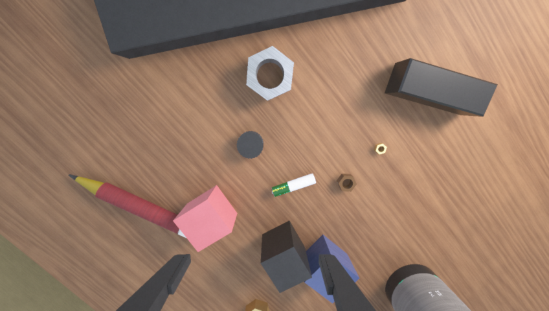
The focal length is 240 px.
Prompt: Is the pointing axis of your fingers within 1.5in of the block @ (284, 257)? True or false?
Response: False.

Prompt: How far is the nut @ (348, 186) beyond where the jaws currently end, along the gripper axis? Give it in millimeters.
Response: That'd be 133mm.

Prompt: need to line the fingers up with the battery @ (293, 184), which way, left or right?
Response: Right!

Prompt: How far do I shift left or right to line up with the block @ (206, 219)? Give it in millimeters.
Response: Close to 52mm to the left.

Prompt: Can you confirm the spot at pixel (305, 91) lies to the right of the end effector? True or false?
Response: True.

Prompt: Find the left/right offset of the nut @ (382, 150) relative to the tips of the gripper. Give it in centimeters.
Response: Looks like 11.6cm to the right.

